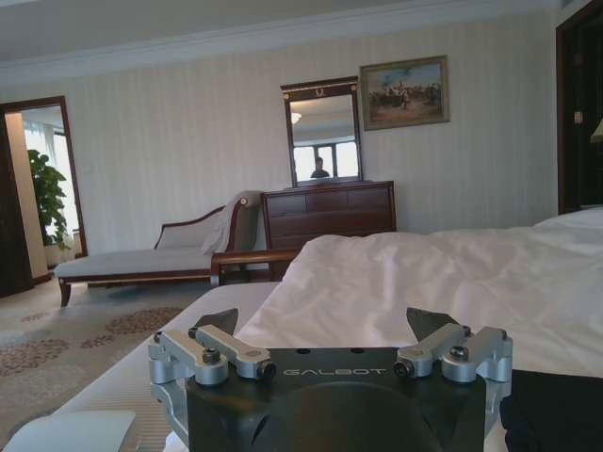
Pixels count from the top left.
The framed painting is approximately 0.80m in width.
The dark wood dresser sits 3.30m from the camera.
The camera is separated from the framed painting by 3.53m.
